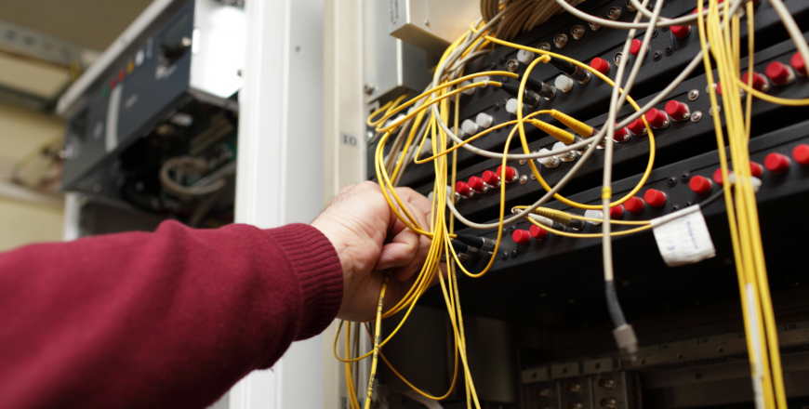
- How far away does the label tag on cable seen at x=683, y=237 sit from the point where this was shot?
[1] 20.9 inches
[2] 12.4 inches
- 1
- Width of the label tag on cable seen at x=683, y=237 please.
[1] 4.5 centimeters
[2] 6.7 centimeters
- 1
